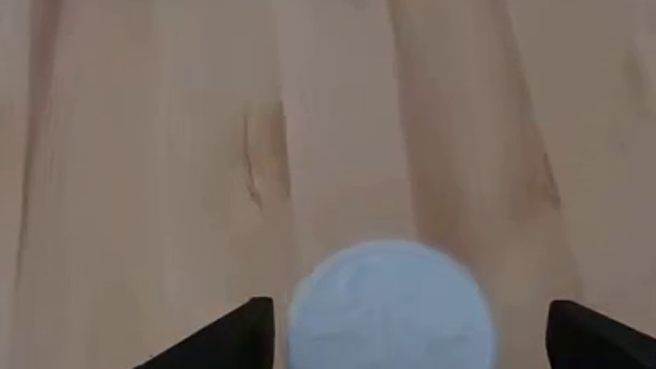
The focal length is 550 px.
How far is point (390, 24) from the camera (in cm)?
21.3
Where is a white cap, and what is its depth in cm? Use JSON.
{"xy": [391, 327], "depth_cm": 9.6}
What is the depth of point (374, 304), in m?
0.10
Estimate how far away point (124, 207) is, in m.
0.18
